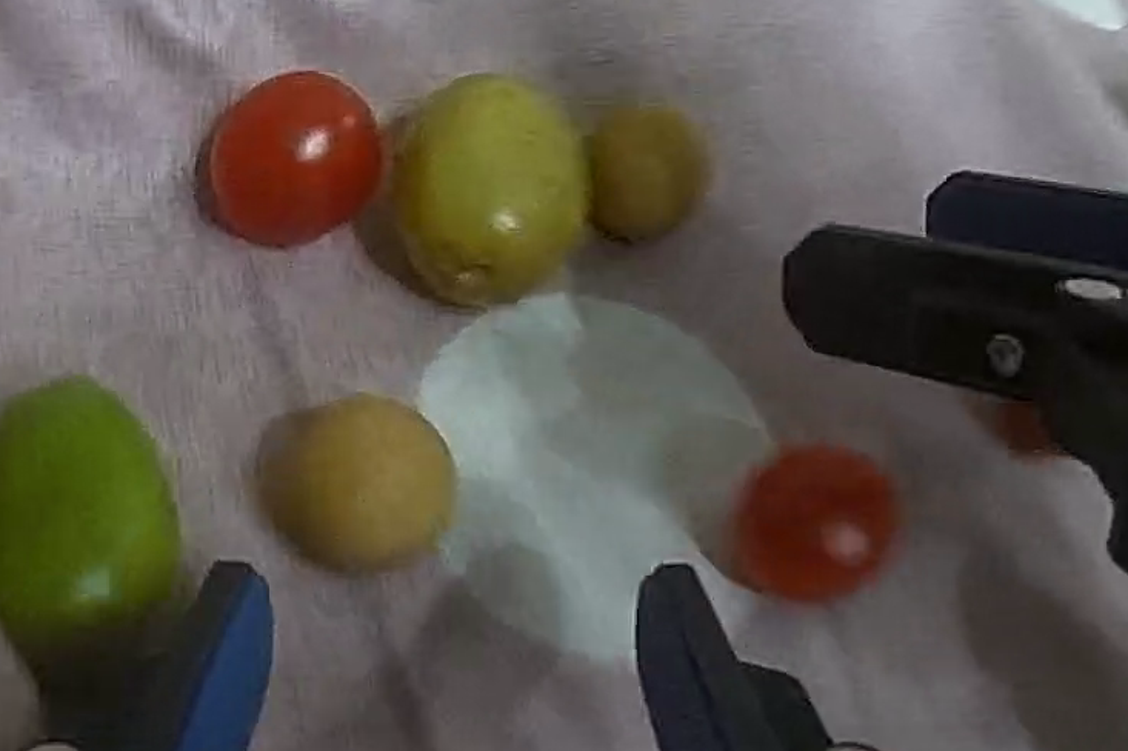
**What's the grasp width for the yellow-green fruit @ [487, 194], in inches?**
About 1.4 inches across.

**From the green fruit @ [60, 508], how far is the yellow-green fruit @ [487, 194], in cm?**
Roughly 8.4 centimeters.

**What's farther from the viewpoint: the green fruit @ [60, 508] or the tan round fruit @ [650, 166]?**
The more distant is the tan round fruit.

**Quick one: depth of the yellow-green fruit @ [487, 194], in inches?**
Its depth is about 6.1 inches.

